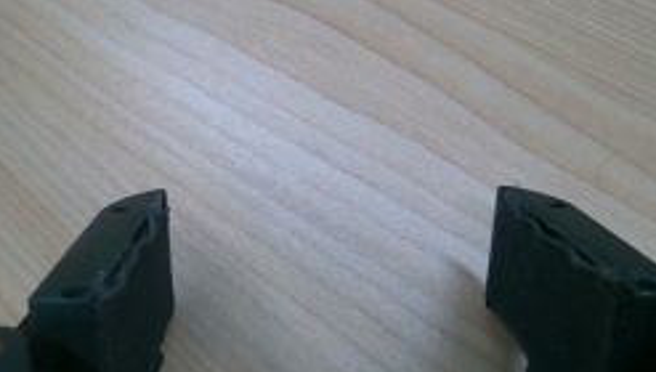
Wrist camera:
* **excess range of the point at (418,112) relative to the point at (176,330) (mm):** 29
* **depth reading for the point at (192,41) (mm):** 141
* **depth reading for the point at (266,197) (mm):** 120
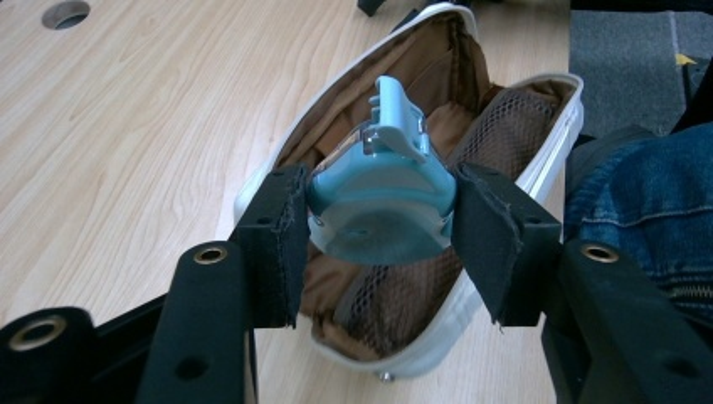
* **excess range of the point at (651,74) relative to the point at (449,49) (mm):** 919
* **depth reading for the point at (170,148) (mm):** 304
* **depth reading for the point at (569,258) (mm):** 71
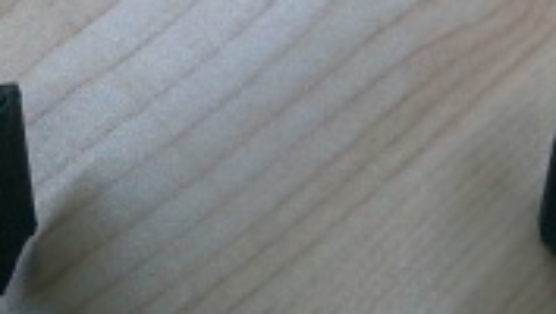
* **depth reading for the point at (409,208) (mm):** 104
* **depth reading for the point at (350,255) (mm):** 102
